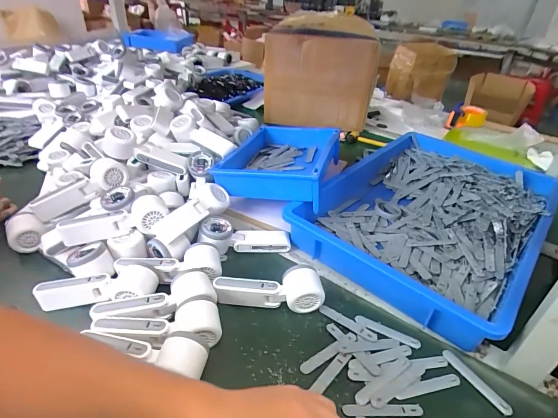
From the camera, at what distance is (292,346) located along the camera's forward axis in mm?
484

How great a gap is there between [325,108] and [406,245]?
0.619m

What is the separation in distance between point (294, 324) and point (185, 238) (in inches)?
9.41

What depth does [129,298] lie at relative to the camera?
495 millimetres

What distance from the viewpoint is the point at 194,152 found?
29.50 inches

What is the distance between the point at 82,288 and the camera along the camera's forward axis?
513 mm

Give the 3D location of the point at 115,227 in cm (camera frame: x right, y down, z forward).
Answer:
(-27.9, 3.1, 57.8)

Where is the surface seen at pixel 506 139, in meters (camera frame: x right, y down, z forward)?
(0.756, -0.232, 1.128)

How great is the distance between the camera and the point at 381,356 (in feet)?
1.551

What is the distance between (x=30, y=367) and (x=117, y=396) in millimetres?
80

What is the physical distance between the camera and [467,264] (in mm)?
591

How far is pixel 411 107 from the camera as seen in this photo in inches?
53.71

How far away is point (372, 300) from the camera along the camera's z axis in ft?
1.838

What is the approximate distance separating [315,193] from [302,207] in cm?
4.4

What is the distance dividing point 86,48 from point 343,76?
1.096 m

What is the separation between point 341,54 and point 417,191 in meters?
0.467

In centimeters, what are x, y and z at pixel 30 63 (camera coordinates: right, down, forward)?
(-89.6, -52.4, 122.1)

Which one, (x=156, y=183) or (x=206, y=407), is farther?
(x=156, y=183)

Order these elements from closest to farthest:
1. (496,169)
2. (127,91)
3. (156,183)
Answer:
(156,183) → (496,169) → (127,91)

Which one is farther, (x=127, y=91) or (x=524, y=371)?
(x=127, y=91)

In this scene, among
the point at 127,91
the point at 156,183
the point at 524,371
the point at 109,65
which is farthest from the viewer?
the point at 109,65

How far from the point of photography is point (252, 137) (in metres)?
0.843

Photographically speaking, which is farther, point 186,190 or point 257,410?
point 186,190
